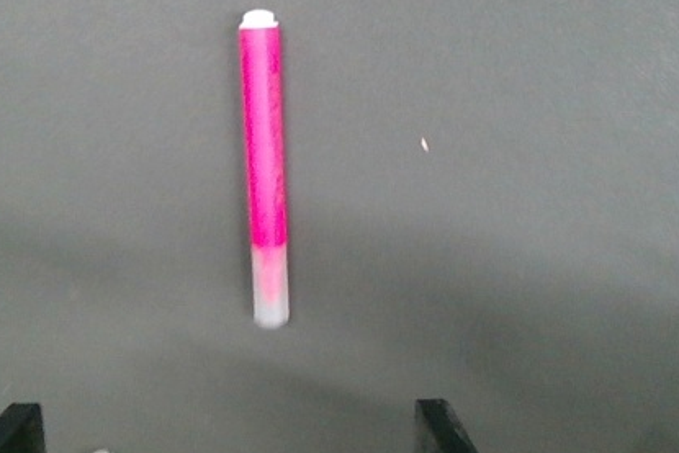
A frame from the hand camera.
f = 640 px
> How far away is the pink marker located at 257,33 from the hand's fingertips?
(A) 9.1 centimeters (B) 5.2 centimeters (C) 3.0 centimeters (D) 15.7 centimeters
D
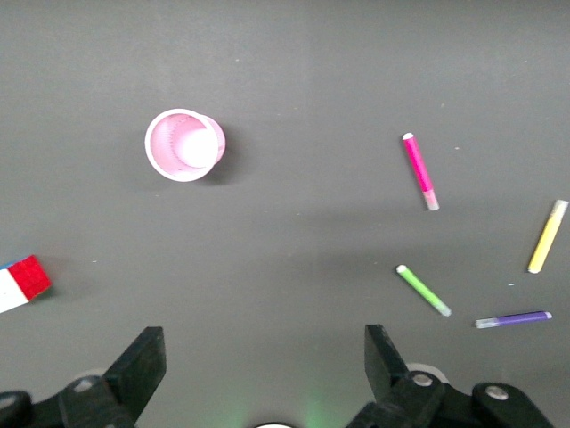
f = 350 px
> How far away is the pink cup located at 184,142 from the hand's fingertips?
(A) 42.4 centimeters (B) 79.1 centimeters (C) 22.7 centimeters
A
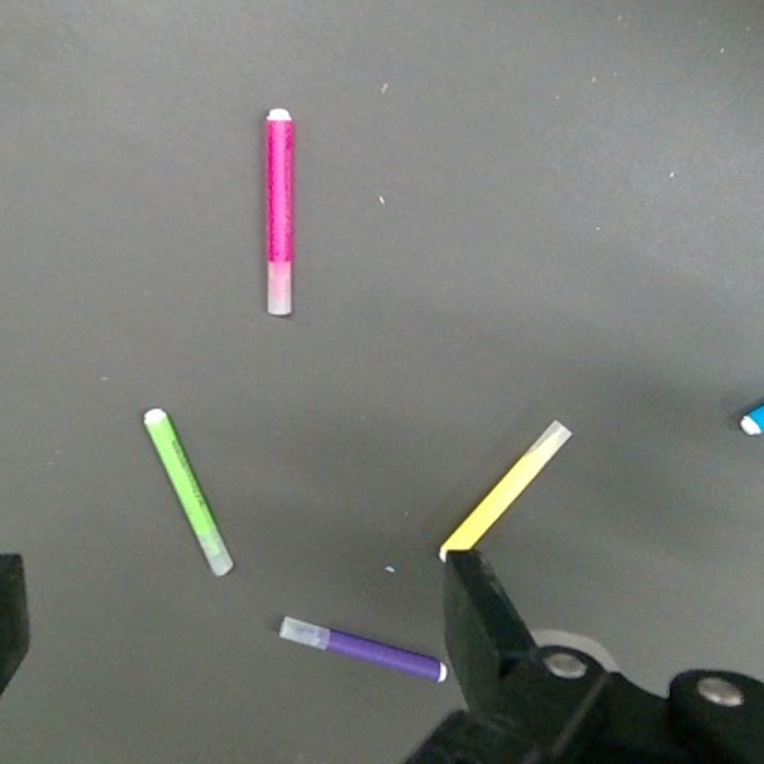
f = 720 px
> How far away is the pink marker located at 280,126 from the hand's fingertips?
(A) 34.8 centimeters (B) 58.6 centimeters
A
